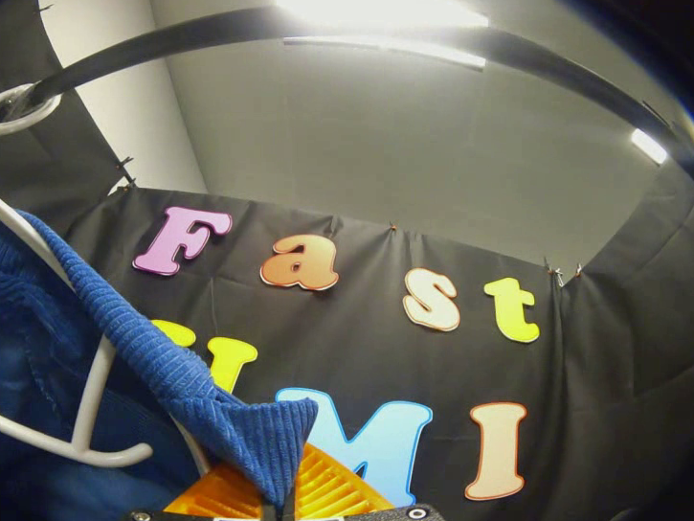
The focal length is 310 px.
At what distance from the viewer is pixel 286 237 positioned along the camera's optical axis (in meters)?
1.012

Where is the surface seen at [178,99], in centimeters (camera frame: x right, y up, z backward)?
(-114.7, 144.4, -177.1)

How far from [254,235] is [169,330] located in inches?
18.02

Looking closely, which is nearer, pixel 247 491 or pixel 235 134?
pixel 247 491

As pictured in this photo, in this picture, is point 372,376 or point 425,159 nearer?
point 372,376

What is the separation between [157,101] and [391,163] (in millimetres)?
1705

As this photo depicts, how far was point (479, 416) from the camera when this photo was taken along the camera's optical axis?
2.049ft

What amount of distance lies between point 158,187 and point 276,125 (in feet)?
3.180

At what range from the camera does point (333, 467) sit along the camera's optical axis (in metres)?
0.097

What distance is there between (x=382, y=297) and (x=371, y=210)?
1.802 meters

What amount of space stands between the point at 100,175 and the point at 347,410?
1.385 metres

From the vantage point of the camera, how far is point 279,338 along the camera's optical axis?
758mm

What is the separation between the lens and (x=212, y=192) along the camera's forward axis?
8.770 ft

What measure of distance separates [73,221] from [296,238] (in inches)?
35.04

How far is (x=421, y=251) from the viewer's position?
3.457ft

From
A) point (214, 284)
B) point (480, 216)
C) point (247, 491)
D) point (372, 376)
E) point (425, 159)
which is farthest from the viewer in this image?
point (480, 216)

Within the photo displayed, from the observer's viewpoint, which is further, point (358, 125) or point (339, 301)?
point (358, 125)

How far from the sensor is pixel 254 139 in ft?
6.858

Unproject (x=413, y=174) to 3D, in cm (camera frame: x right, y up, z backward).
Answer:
(50.7, 71.4, -216.9)

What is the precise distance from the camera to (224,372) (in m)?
0.665

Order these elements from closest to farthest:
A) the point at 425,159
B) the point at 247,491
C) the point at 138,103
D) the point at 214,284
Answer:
the point at 247,491 → the point at 214,284 → the point at 138,103 → the point at 425,159

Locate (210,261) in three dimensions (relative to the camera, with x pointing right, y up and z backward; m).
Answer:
(-0.426, 0.001, -0.900)

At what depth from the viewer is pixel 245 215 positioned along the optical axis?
1058 millimetres
